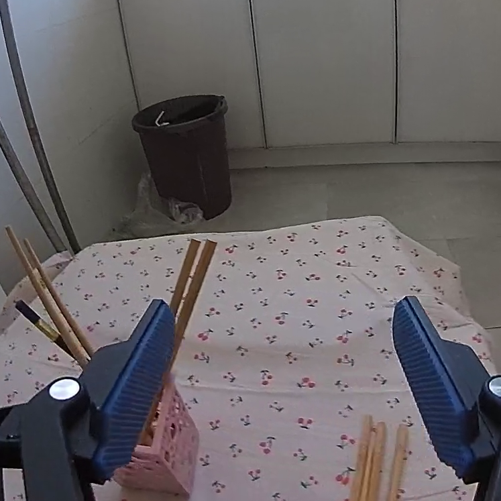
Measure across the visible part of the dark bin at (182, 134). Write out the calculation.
Actual span ≈ 21.6 cm
Edges: (146, 159), (227, 155)
Span in the image = √((227 − 146)² + (159 − 155)²) = 81 px
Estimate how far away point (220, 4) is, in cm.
105.5
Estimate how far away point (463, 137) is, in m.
1.213
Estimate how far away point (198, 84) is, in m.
1.186
